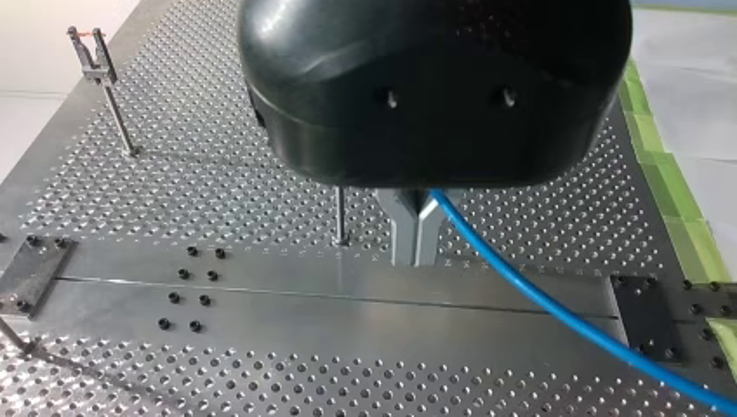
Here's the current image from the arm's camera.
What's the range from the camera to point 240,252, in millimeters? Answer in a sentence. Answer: The distance between the lens and point 240,252 is 578 millimetres.
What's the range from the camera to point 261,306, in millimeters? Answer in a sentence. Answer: The distance between the lens and point 261,306 is 533 millimetres.
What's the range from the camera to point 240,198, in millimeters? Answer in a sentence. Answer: The distance between the lens and point 240,198 is 632 millimetres.
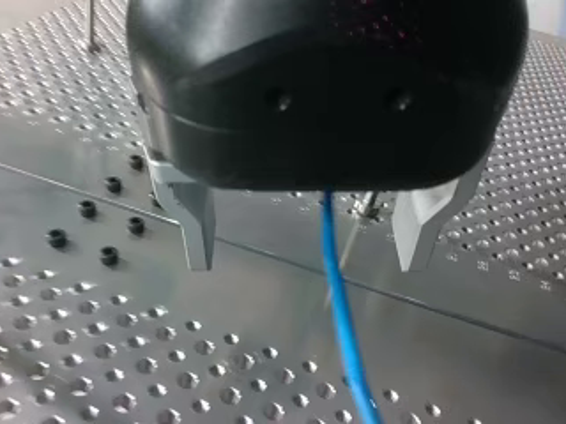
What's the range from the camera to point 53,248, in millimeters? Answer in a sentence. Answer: The distance between the lens and point 53,248 is 286 millimetres.
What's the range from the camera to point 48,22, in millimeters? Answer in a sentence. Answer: The distance between the lens and point 48,22 is 522 millimetres.
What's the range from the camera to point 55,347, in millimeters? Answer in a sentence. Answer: The distance between the lens and point 55,347 is 236 millimetres.
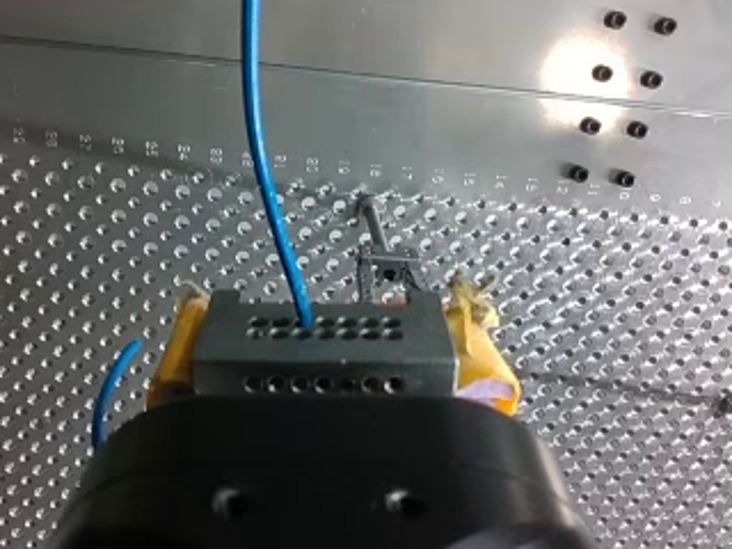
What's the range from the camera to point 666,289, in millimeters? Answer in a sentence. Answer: The distance between the lens and point 666,289 is 539 millimetres.
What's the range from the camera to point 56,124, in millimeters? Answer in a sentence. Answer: The distance between the lens and point 56,124 is 452 millimetres.
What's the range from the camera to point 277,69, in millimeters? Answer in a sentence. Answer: The distance between the lens and point 277,69 is 455 millimetres.
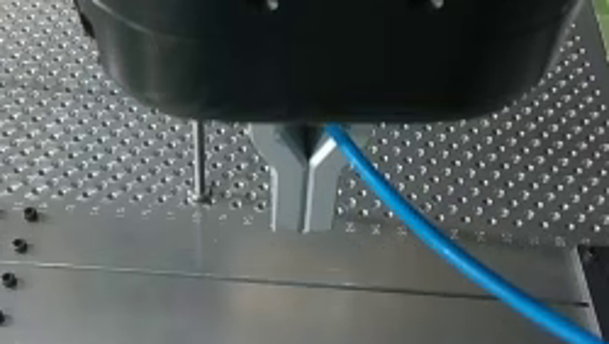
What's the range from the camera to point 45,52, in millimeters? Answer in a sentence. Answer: The distance between the lens and point 45,52 is 689 millimetres.
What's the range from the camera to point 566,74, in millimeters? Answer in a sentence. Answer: The distance between the lens and point 566,74 is 729 millimetres.
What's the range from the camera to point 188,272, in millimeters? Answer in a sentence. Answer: The distance between the lens and point 188,272 is 541 millimetres.
